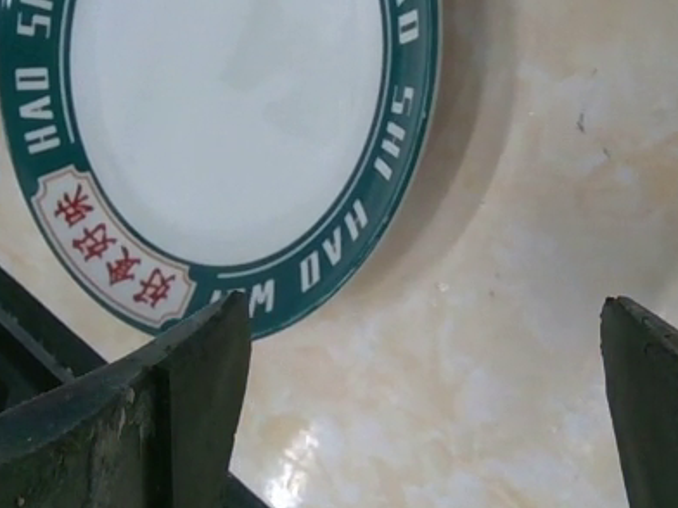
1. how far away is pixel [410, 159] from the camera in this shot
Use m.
It's about 0.208 m away.
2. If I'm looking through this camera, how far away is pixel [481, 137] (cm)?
Maybe 21.9 cm.
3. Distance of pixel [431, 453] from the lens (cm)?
Around 24.3 cm.
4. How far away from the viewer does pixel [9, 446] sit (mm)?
Somewhere near 83 mm.
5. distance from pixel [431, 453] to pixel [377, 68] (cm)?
I get 12.5 cm.
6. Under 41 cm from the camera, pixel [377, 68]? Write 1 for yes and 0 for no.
1
